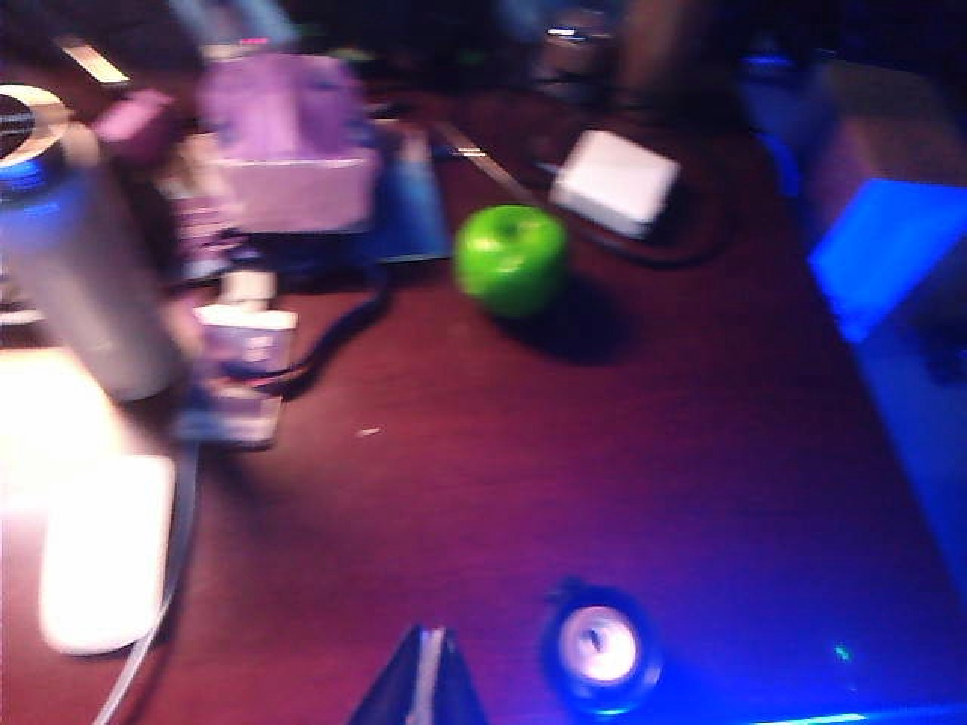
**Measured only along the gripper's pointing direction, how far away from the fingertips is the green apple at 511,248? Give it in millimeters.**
384 mm or so.

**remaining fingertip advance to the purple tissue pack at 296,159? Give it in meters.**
Looks like 0.401 m.

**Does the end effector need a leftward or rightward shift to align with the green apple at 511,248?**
It's right for the green apple at 511,248.

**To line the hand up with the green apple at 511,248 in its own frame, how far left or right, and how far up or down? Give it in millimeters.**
Move 16 mm to the right and 78 mm down.

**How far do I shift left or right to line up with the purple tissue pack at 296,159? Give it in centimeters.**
12.8 cm to the left or so.

